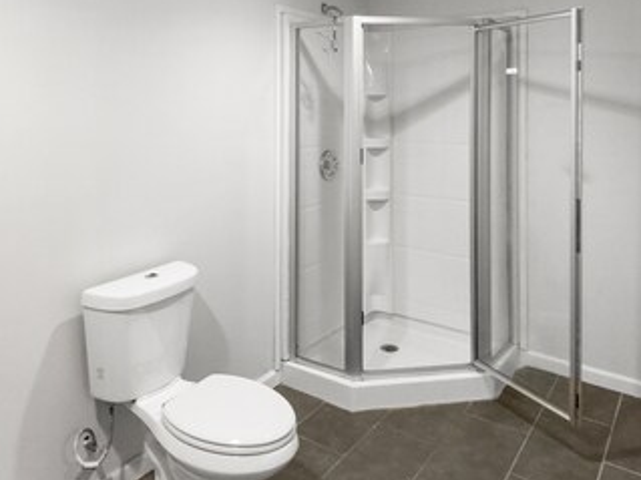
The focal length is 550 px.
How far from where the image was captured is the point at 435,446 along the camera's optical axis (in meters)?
2.54

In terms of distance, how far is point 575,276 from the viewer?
232 cm

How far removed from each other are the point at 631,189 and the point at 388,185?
1390mm

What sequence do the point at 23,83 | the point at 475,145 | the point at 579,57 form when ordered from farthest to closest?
the point at 475,145 > the point at 579,57 > the point at 23,83

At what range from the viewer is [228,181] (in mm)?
2657

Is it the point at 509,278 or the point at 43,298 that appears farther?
the point at 509,278

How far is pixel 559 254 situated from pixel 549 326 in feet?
1.39

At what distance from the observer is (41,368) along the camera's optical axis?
197 centimetres

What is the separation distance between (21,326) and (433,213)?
7.81 feet

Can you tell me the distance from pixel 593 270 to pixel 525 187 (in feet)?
1.85

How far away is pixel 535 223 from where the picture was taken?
3072mm

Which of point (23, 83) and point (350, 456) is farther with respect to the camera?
point (350, 456)

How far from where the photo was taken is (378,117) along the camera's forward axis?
3459mm

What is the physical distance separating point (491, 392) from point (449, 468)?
2.21 feet

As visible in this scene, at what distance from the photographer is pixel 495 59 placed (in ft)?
9.66

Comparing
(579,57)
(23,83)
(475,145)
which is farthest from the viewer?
(475,145)

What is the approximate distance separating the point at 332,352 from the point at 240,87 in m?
1.55

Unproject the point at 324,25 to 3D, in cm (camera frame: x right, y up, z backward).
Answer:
(2, 115, -284)

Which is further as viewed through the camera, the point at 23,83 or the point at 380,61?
the point at 380,61

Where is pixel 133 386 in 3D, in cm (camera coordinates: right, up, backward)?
(-68, -52, -204)

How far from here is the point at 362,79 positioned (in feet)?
8.99

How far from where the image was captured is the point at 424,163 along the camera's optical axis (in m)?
3.43

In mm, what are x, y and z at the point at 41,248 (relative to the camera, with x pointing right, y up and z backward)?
(-974, -20, -1923)
